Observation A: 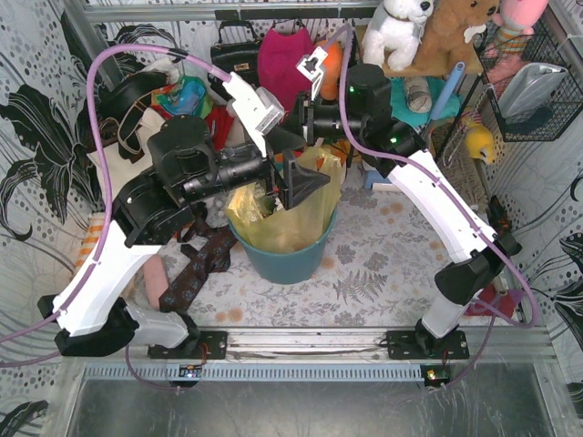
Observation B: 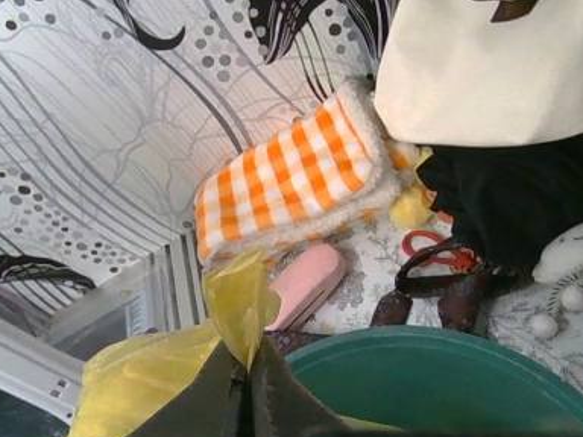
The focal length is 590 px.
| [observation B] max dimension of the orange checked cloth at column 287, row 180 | 26 cm |
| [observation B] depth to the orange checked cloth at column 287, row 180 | 71 cm |
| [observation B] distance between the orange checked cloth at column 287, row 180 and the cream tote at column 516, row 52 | 28 cm |
